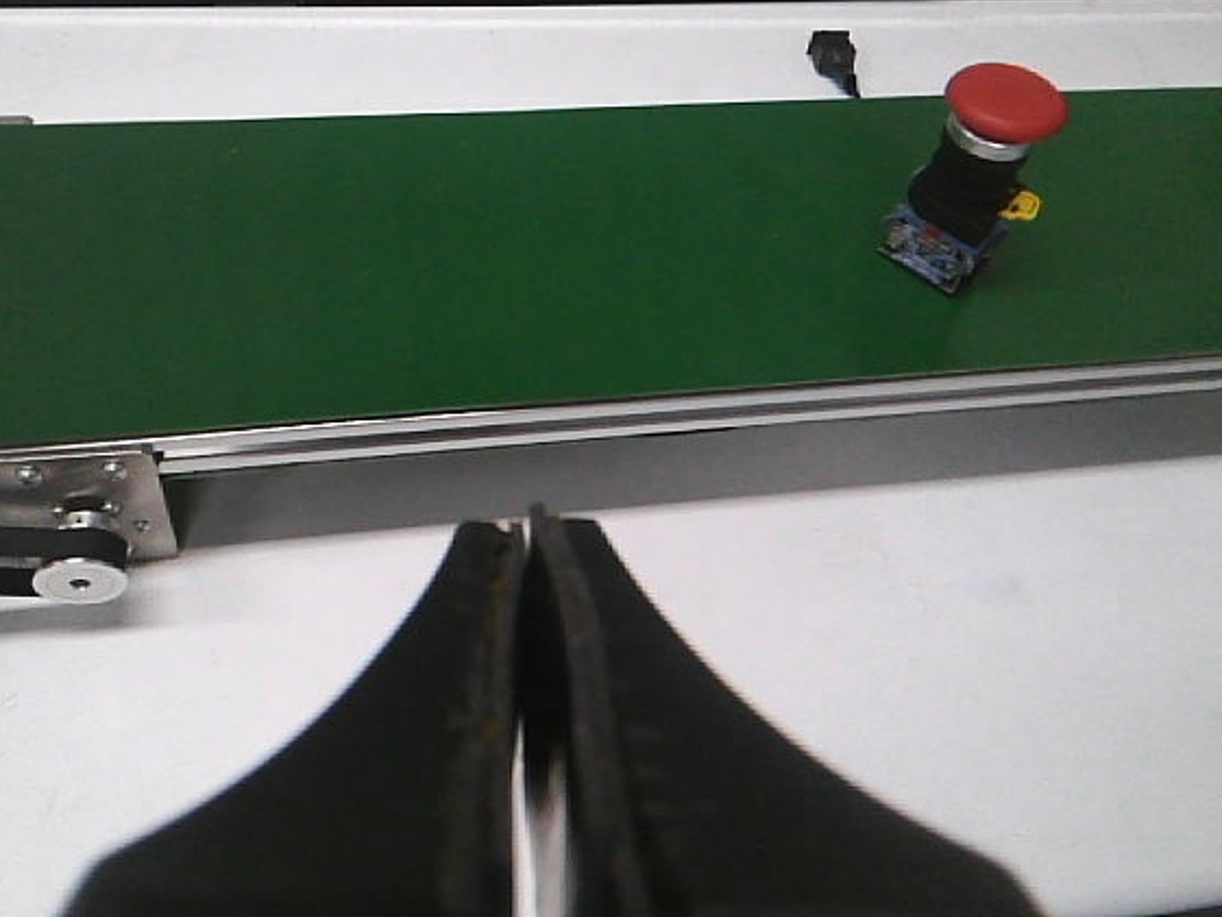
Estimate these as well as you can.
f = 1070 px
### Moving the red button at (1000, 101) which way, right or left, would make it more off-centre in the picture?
Right

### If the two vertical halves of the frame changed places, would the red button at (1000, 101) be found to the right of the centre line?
No

